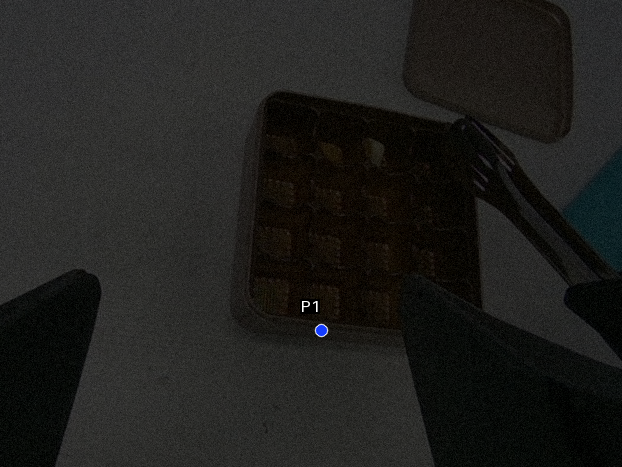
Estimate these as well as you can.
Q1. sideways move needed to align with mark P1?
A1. 4.6 centimeters to the right

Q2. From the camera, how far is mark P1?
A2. 37.2 centimeters

